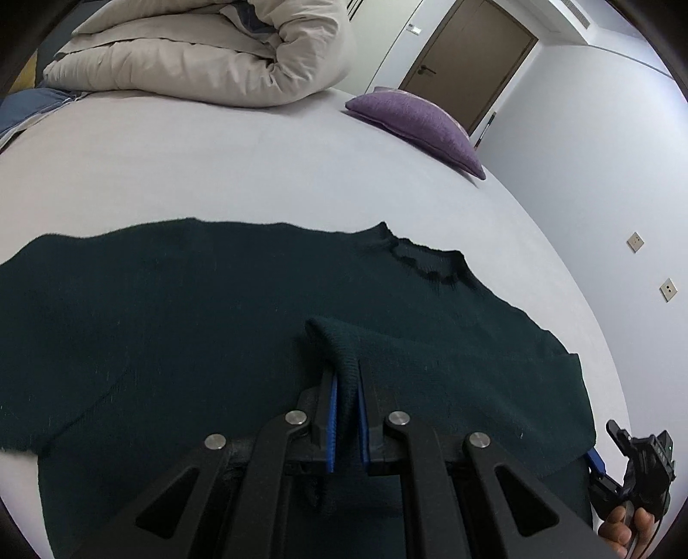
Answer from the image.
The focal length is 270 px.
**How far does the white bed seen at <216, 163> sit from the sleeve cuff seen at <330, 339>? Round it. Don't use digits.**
Twenty-two centimetres.

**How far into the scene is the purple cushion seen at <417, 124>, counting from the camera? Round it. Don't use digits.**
Fifty-five centimetres.

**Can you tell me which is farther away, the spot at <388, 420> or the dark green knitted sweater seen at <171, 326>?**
The dark green knitted sweater seen at <171, 326>.

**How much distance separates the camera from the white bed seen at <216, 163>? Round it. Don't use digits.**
Twenty-two centimetres.

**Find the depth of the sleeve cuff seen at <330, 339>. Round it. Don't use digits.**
Twelve centimetres.

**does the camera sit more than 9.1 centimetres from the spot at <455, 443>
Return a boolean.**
False

